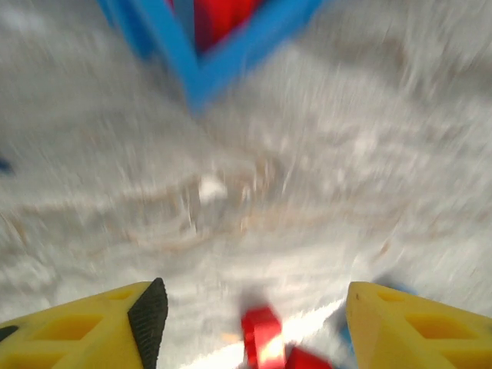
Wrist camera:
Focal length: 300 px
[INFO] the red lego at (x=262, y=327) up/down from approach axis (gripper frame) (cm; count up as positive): -10.6
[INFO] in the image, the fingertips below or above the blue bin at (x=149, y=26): below
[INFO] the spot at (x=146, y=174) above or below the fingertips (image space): above
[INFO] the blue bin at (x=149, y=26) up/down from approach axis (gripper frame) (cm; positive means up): 7.8
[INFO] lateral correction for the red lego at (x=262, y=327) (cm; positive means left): -0.7
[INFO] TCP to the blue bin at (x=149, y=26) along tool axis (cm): 8.2
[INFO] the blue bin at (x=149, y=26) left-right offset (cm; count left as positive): 4.7
